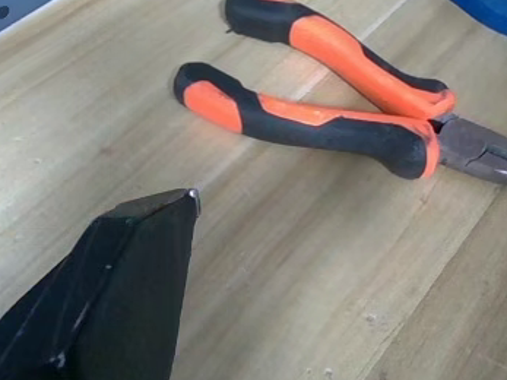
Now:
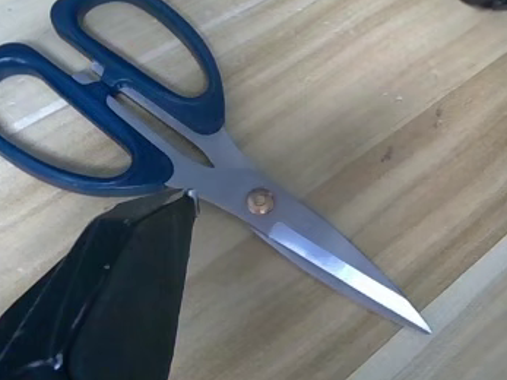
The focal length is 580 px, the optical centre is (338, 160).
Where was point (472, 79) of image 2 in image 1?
[418, 311]
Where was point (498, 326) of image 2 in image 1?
out of view
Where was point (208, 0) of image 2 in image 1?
hidden
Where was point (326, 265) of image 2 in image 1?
out of view
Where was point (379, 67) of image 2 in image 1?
[293, 330]
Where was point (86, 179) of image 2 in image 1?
out of view
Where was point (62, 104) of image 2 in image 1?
out of view
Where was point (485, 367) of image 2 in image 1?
out of view
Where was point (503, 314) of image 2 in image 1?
out of view
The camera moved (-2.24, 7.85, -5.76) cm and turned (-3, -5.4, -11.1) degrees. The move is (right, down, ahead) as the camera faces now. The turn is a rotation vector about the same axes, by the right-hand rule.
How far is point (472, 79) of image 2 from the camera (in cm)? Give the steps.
Same point in image 1: (418, 311)
Lens distortion: small
Without the rotation = (418, 311) rotated by (3, 5.4, 11.1) degrees = (445, 299)
Parallax in y = 299 - 79 = 220 px
Pixels from centre = 299 - 160 = 139 px
Depth = (focal length * move down - pixels from centre * move ahead) / parallax = (580 * 7.85 - 139 * (-5.76)) / 220 = (4553 - (-800.64)) / 220 = 5353.64 / 220 = 24.3 cm
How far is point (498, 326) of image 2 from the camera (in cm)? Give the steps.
Same point in image 1: out of view, so can't triangulate
Depth ≈ 20.2 cm
